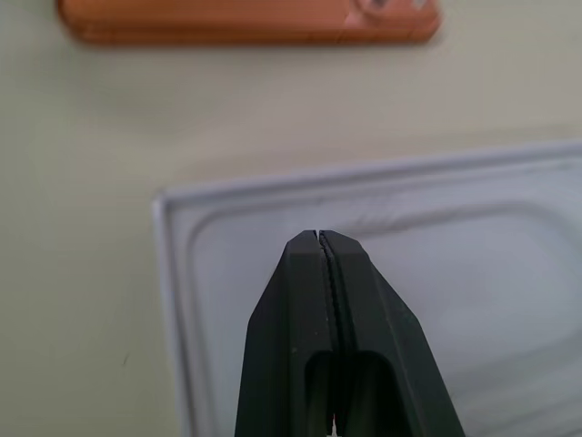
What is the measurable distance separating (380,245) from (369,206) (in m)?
0.015

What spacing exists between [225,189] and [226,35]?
7.0cm

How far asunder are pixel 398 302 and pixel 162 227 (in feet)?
0.243

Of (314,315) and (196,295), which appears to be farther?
(196,295)

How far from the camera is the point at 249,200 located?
0.112 metres

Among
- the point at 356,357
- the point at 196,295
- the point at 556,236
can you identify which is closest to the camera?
the point at 356,357

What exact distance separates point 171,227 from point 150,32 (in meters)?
0.077

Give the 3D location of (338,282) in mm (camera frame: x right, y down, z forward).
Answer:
(10, 12, 69)

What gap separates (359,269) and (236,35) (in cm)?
11.6

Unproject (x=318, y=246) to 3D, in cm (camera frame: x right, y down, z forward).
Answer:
(0.7, 0.6, 8.1)

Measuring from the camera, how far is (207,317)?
0.104 m

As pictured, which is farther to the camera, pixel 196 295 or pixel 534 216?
pixel 534 216

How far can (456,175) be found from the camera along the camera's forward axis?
5.68 inches

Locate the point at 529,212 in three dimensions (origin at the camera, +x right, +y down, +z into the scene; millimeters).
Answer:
(101, -2, 148)

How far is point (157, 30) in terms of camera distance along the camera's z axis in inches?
5.23

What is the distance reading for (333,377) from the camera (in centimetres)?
5.9

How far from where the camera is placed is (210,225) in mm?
106

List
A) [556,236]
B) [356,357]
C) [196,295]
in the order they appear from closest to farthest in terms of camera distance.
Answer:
[356,357] → [196,295] → [556,236]

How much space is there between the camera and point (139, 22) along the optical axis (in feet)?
0.423

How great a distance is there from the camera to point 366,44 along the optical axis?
0.167 m

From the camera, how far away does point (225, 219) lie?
0.351 ft

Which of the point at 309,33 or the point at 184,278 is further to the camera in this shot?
the point at 309,33
